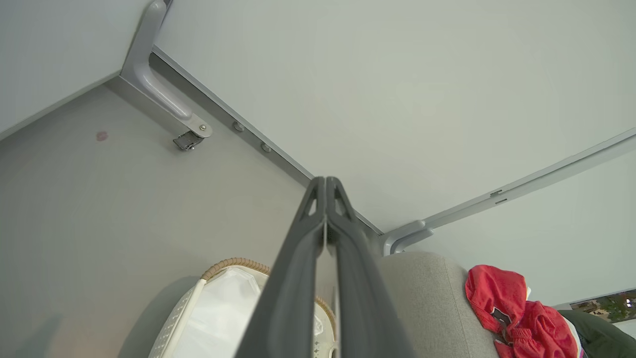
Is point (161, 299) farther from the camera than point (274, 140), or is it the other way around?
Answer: point (274, 140)
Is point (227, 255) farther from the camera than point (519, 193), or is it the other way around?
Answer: point (519, 193)
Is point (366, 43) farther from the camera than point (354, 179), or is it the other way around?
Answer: point (354, 179)
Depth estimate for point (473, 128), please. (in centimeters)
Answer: about 61 cm
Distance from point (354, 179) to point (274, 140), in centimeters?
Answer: about 28 cm
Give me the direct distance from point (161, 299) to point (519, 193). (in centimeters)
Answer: about 97 cm
